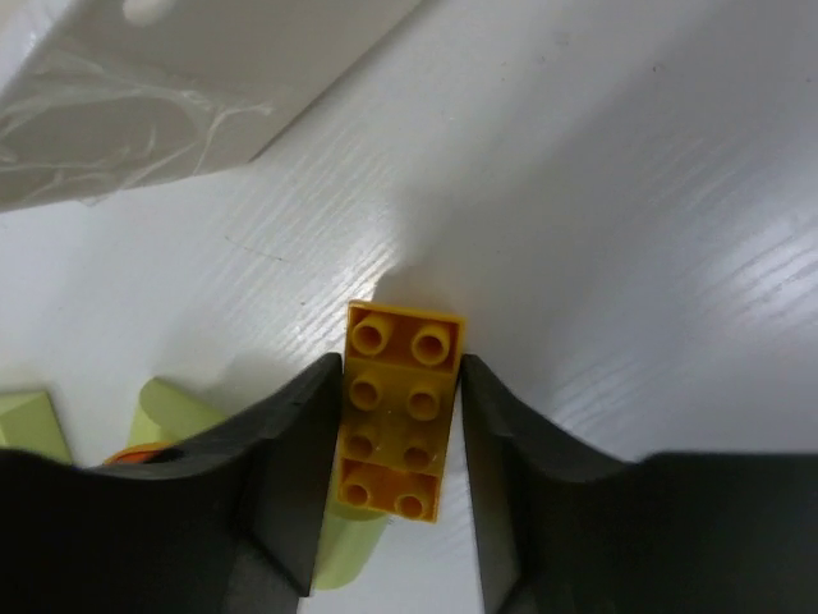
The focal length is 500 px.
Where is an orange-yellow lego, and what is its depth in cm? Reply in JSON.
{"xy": [401, 365], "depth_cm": 13.6}
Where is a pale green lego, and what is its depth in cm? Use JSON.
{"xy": [30, 427], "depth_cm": 17.7}
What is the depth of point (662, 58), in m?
0.121
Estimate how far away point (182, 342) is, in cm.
16.7
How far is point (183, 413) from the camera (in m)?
0.162
